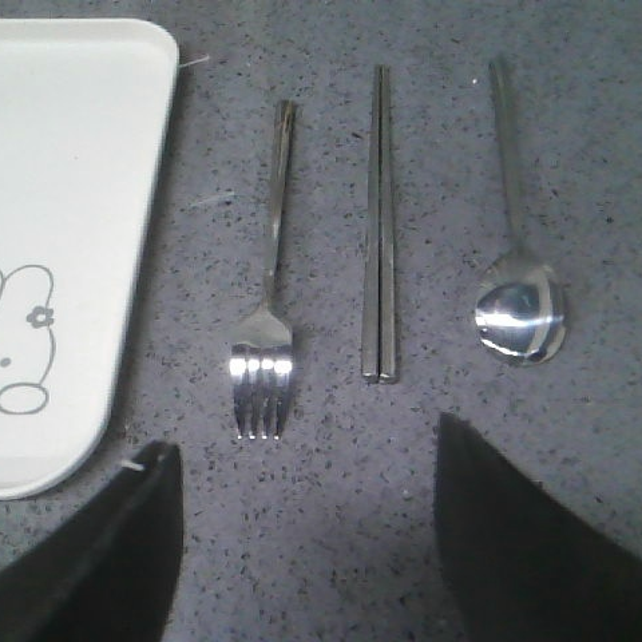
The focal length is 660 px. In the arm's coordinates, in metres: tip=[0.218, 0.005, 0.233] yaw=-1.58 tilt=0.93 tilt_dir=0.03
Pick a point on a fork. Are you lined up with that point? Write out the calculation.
Fork: at (260, 361)
Going straight down, the gripper lands at: (340, 604)
Error right in the picture ≈ -0.029 m
Error up in the picture ≈ 0.090 m
Picture right, in the arm's axes = (cos(yaw), sin(yaw)) = (cos(-1.58), sin(-1.58)) = (-0.009, -1.000)
Picture up, in the arm's axes = (-sin(yaw), cos(yaw)) = (1.000, -0.009)
Move = error right × picture right + error up × picture up = -0.029 × (-0.009, -1.000) + 0.090 × (1.000, -0.009) = (0.090, 0.028) m
New position = tip + move = (0.218, 0.005) + (0.090, 0.028) = (0.308, 0.033) m
Distance to move = √(0.090² + 0.028²) = 0.094 m
Lined up (within 0.02 m)? 0.094 ≥ 0.02, so no
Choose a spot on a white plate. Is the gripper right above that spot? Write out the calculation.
White plate: at (19, 127)
Going straight down, the gripper lands at: (340, 604)
Error right in the picture ≈ -0.155 m
Error up in the picture ≈ 0.230 m
Picture right, in the arm's axes = (cos(yaw), sin(yaw)) = (cos(-1.58), sin(-1.58)) = (-0.009, -1.000)
Picture up, in the arm's axes = (-sin(yaw), cos(yaw)) = (1.000, -0.009)
Move = error right × picture right + error up × picture up = -0.155 × (-0.009, -1.000) + 0.230 × (1.000, -0.009) = (0.231, 0.153) m
New position = tip + move = (0.218, 0.005) + (0.231, 0.153) = (0.449, 0.158) m
Distance to move = √(0.231² + 0.153²) = 0.277 m
Lined up (within 0.02 m)? 0.277 ≥ 0.02, so no
